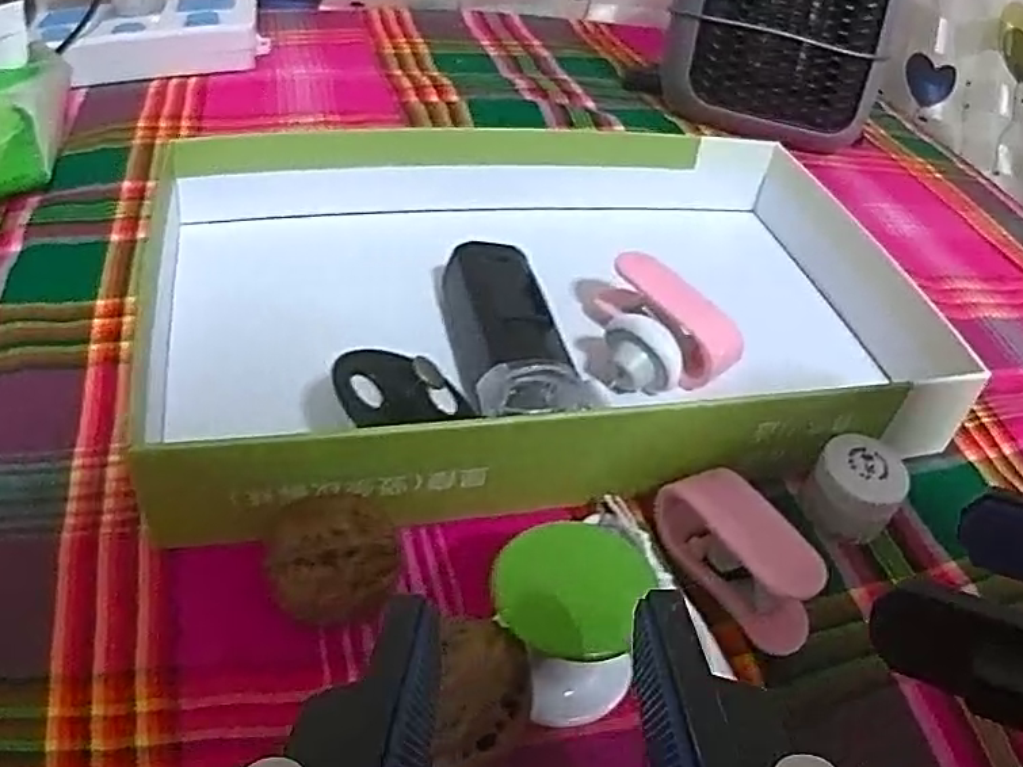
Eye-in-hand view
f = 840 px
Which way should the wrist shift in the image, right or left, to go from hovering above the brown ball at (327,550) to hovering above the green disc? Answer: Right
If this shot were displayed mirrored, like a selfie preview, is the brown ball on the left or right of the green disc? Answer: Right
